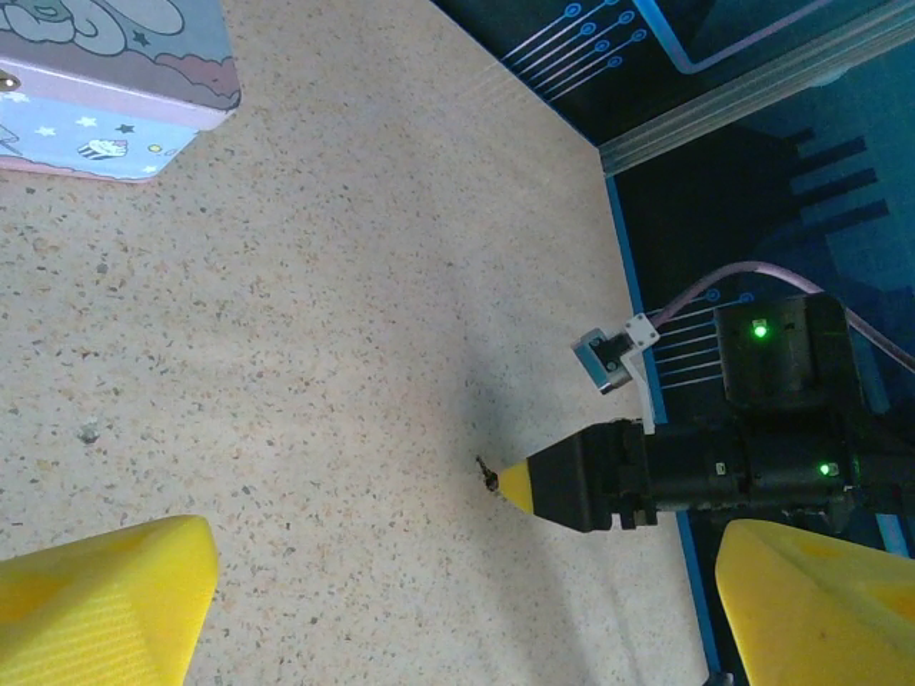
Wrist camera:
Q: Based on the wrist camera image, which vertical direction must the end effector shift to point directly at the pale lilac cartoon-printed tin box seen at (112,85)? Answer: up
gripper pushed 7 cm where it points... still short of the pale lilac cartoon-printed tin box? True or false? Answer: True.
sideways move needed to align with the pale lilac cartoon-printed tin box (centimeters)? Use signs: + is left. Answer: +12.1
